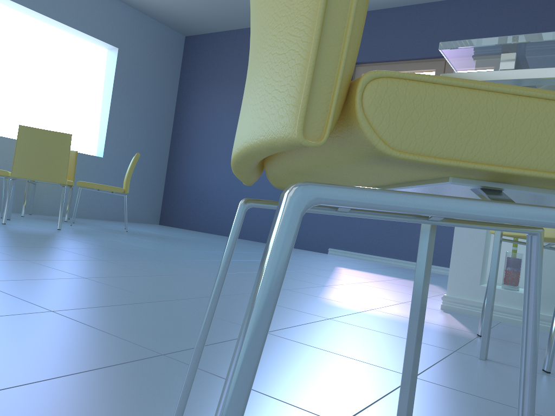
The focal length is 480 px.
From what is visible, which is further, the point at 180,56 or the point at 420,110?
the point at 180,56

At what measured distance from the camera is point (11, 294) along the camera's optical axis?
1.27 m

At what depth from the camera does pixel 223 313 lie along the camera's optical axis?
4.57 ft

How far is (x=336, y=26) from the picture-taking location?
21 cm

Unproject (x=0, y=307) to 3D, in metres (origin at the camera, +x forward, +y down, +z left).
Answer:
(1.13, 0.23, 0.65)

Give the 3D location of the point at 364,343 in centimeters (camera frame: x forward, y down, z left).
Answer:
(127, 36, -23)

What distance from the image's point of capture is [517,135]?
0.22 meters

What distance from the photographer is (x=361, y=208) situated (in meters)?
0.21

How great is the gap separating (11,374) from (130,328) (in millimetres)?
363

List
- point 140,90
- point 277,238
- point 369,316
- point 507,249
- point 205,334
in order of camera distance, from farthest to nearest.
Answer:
point 140,90, point 507,249, point 369,316, point 205,334, point 277,238

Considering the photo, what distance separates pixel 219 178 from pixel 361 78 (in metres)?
5.61

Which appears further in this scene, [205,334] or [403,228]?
[403,228]

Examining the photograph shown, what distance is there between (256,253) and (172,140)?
10.0ft

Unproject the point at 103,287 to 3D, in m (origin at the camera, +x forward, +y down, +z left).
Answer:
(1.54, 0.26, 0.56)

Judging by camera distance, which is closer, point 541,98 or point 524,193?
point 541,98

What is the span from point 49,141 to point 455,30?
3558 mm

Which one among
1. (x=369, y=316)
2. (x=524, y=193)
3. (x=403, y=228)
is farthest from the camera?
(x=403, y=228)

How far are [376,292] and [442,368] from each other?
48.8 inches

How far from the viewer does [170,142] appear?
6.29m

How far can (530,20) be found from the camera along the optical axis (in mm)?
4028

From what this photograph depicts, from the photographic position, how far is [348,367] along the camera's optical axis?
1027 millimetres

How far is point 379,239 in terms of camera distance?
458 cm

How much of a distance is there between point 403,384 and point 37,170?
3.33m
